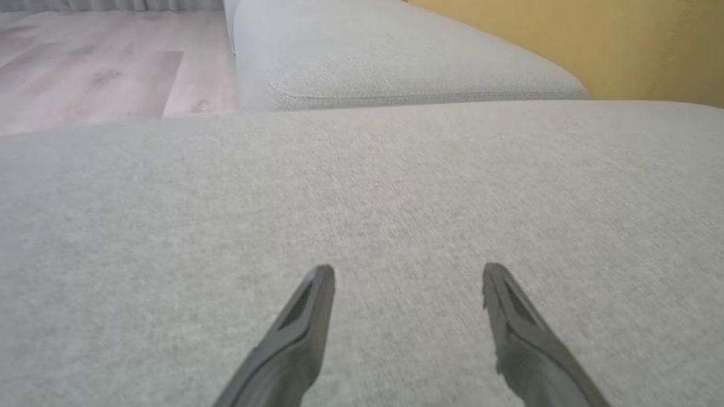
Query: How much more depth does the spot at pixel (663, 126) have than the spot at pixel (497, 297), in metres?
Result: 0.239
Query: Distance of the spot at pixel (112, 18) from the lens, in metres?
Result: 2.787
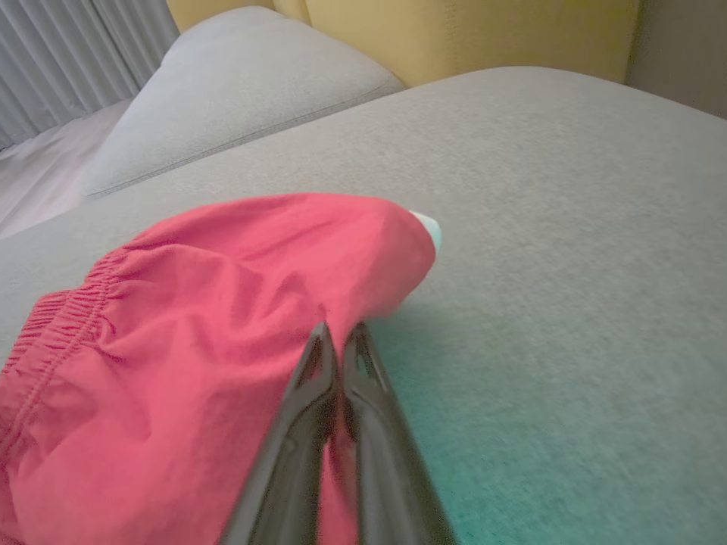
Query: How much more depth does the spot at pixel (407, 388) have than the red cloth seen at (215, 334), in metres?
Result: 0.032
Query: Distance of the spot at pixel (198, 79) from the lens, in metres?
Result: 0.768
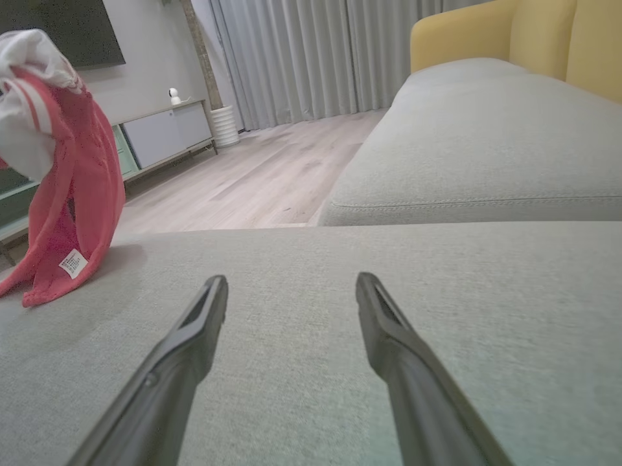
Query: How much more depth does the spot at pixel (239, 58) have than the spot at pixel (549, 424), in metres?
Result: 3.580
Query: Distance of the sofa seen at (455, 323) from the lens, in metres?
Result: 0.185
